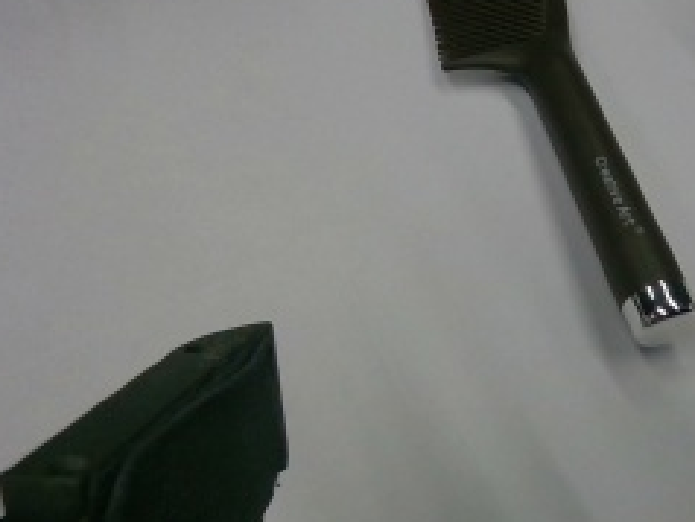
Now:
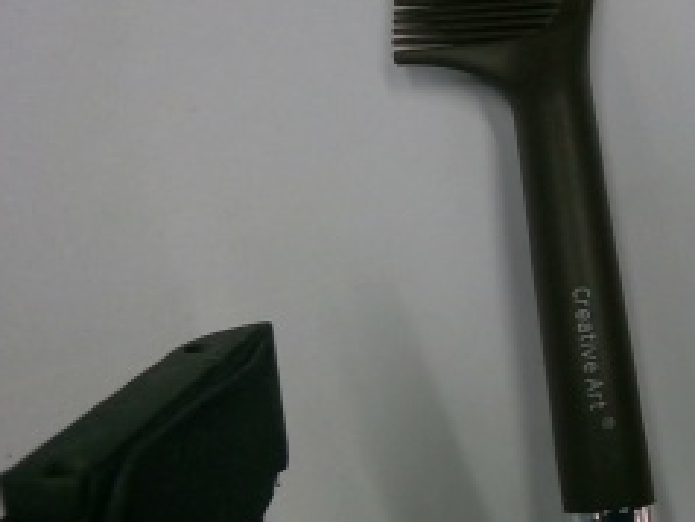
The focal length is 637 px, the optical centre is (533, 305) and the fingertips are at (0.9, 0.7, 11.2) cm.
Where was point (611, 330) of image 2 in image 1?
[628, 180]
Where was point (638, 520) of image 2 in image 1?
[673, 291]
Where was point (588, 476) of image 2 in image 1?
[629, 269]
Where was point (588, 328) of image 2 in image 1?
[610, 179]
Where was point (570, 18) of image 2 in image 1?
[556, 26]
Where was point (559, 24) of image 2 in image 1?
[549, 30]
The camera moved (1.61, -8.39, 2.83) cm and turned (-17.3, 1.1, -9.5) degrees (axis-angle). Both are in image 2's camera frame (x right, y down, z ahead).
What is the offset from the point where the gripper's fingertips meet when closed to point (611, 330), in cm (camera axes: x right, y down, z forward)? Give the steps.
Same point in image 1: (628, 180)
Lens distortion: small
With the camera's turn undone = (628, 180) rotated by (17.3, -1.1, 9.5) degrees = (664, -18)
Parallax in y = -18 - 330 = -348 px
Pixels from centre = -18 - 305 = -323 px
Depth = (focal length × move down - pixels from centre × move ahead) / parallax = (637 × (-8.39) - (-323) × 2.83) / (-348) = (-5344.43 - (-914.09)) / (-348) = -4430.34 / (-348) = 12.7 cm
Right of the camera = (x - centre x) × depth / focal length = (611 - 533) × 12.7 / 637 = 1.6 cm
Down from the camera = (y - centre y) × depth / focal length = (330 - 305) × 12.7 / 637 = 0.5 cm
Offset = (right, down, depth) - fingertips = (1.6, 0.5, 12.7) - (0.9, 0.7, 11.2) = (0.7, -0.2, 1.5) cm
Is that point where the fingertips would close? maybe
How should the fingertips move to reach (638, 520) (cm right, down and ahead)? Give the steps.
Same point in image 1: (673, 291)
Lens distortion: small
With the camera's turn undone = (673, 291) rotated by (17.3, -1.1, 9.5) degrees = (684, 117)
Parallax in y = 117 - 520 = -403 px
Pixels from centre = 117 - 305 = -188 px
Depth = (focal length × move down - pixels from centre × move ahead) / parallax = (637 × (-8.39) - (-188) × 2.83) / (-403) = (-5344.43 - (-532.04)) / (-403) = -4812.39 / (-403) = 11.9 cm
Right of the camera = (x - centre x) × depth / focal length = (638 - 533) × 11.9 / 637 = 2.0 cm
Down from the camera = (y - centre y) × depth / focal length = (520 - 305) × 11.9 / 637 = 4.0 cm
Offset = (right, down, depth) - fingertips = (2.0, 4.0, 11.9) - (0.9, 0.7, 11.2) = (1.1, 3.3, 0.7) cm
Is that point where the fingertips would close? no
